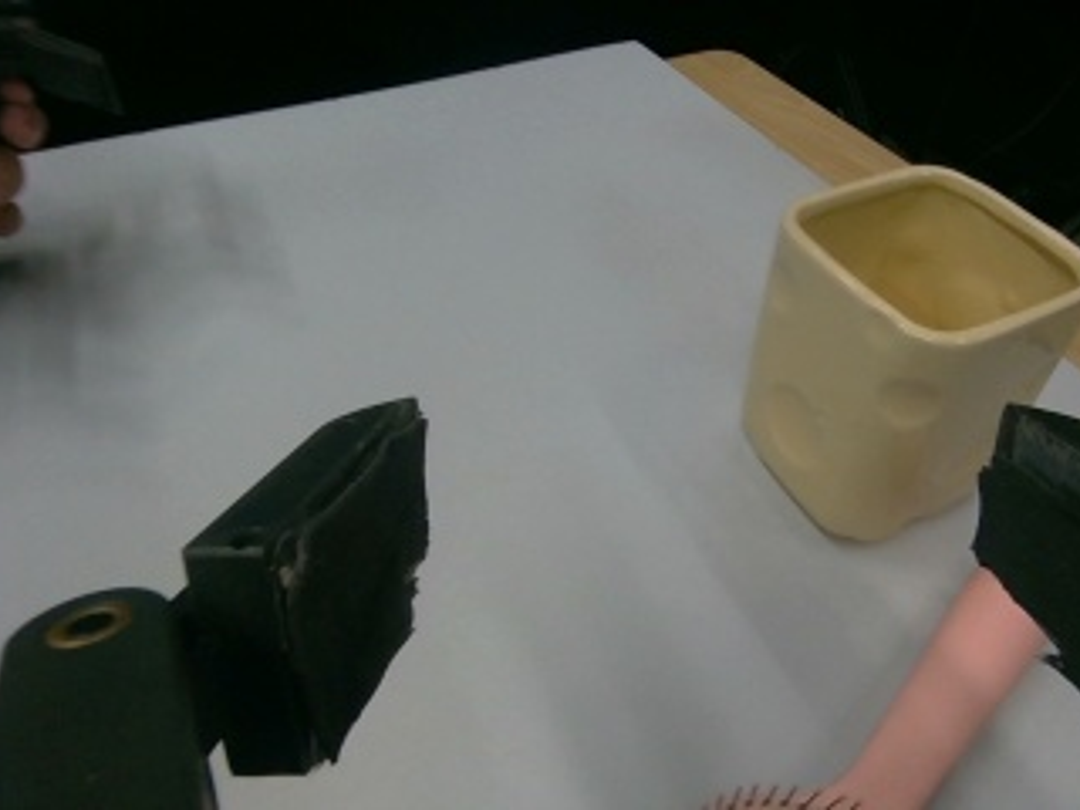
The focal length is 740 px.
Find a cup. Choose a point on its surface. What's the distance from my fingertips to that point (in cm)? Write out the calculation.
Where the fingertips would meet: pixel (688, 447), depth ≈ 11.2 cm
Cup: pixel (933, 291), depth ≈ 28.5 cm
Forward = object depth − fingertip depth = 28.5 − 11.2 = 17.3 cm
Right of the fingertips ≈ 10.9 cm
Down from the fingertips ≈ -5.0 cm
Distance = √(forward² + right² + down²) = √(17.3² + 10.9² + (-5.0)²) = 21.0 cm
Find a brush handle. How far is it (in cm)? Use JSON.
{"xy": [987, 646], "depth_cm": 22.6}
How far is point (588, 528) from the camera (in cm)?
28.4
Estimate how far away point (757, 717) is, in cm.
23.6
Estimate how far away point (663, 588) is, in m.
0.267
